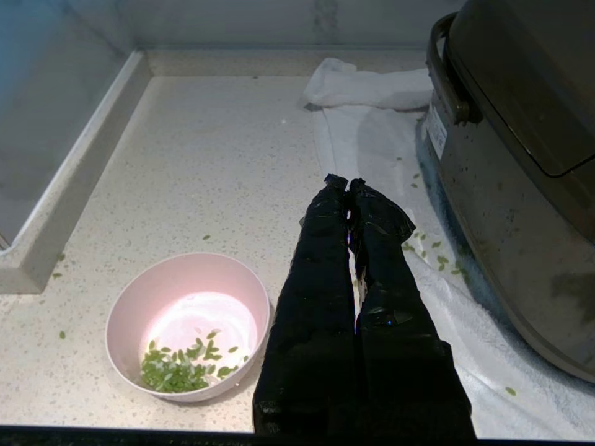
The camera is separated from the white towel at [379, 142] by 0.50 meters.
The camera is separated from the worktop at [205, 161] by 0.49 meters.
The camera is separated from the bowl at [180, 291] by 0.35 meters.
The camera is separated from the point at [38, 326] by 0.34 meters.
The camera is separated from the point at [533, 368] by 0.30 meters.
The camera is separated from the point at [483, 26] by 0.29 meters.
